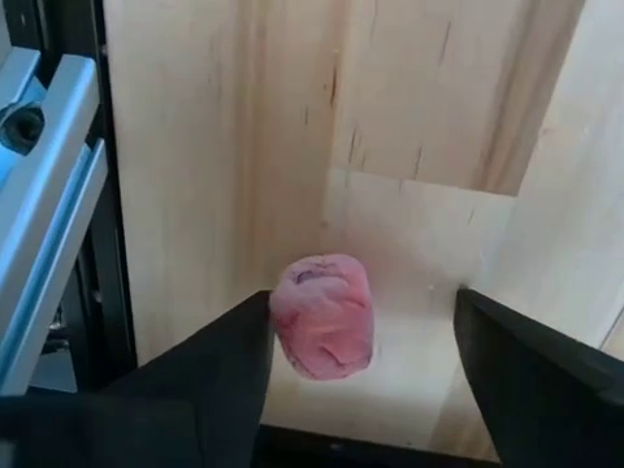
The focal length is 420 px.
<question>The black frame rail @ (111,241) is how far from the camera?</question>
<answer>From where the picture was taken, the black frame rail @ (111,241) is about 11.1 cm away.</answer>
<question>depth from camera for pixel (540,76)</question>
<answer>In this image, the depth of pixel (540,76) is roughly 8.2 cm.</answer>
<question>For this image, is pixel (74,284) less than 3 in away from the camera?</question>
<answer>Nope</answer>
